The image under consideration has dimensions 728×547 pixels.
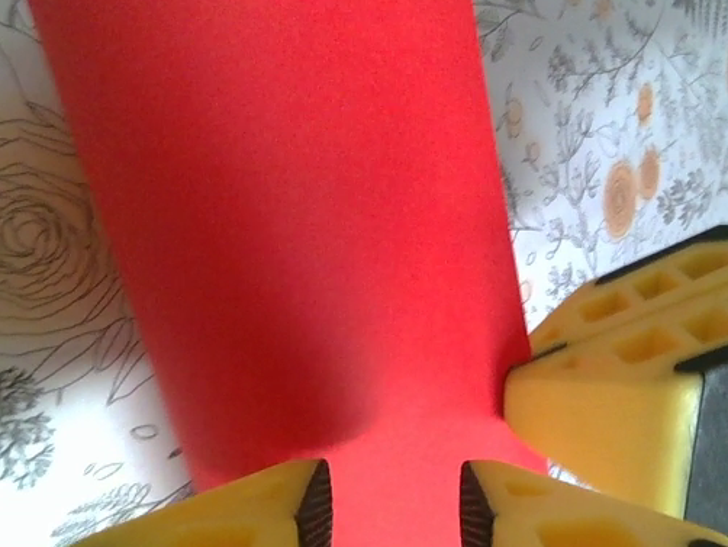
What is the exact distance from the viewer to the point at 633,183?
0.290 m

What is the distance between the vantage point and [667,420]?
0.314ft

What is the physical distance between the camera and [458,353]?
113 millimetres

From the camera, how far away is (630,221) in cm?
29.2

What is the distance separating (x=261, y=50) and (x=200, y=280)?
38 mm

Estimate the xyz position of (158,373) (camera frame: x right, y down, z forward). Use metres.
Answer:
(-0.040, 0.020, 0.111)

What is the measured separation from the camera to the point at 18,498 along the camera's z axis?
0.105 meters

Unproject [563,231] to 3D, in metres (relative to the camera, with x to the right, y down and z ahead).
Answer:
(0.086, -0.018, 0.241)

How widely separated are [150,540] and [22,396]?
0.177 ft

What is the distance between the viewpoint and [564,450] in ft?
0.374

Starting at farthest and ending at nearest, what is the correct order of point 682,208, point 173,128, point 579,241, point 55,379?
point 682,208 > point 579,241 > point 55,379 > point 173,128

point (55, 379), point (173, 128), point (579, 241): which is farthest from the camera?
point (579, 241)

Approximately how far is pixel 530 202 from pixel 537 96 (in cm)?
4.1

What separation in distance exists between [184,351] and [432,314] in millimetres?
46

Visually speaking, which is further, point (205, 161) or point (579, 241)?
point (579, 241)

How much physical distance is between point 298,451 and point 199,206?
0.157 ft

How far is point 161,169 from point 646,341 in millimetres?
96

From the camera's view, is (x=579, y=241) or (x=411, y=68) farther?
(x=579, y=241)

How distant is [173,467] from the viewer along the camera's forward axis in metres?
0.126

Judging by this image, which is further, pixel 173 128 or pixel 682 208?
pixel 682 208

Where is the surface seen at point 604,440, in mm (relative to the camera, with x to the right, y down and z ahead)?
(46, 32, 106)

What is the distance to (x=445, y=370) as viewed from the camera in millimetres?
113

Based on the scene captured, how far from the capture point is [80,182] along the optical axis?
10.7 cm
